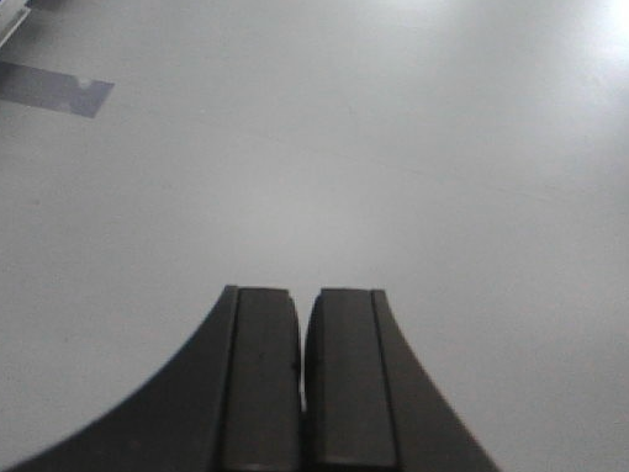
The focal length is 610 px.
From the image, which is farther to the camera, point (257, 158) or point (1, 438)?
point (257, 158)

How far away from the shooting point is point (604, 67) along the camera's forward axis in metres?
1.86

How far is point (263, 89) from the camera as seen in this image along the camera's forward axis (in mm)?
1574

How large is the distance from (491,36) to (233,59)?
807 mm

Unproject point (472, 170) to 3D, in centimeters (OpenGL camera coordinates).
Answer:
(38.8, 16.2, -151.3)

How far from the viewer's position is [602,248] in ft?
4.74

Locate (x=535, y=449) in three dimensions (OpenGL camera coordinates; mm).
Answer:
(402, -387, -1168)

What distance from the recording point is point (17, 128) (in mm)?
1404

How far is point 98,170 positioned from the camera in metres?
1.35

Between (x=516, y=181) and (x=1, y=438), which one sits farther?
(x=516, y=181)

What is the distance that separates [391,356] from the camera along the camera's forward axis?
9.7cm

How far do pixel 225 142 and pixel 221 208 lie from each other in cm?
20.9

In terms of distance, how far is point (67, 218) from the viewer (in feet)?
4.17

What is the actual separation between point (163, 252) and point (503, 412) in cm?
73.3

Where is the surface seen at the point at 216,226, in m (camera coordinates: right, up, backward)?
(-0.211, 0.021, -1.302)

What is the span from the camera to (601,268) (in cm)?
141.9

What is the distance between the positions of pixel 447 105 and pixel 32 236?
1.08 m

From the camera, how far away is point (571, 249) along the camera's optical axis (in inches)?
56.13

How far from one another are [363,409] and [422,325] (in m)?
1.21

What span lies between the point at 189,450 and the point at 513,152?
161.5cm
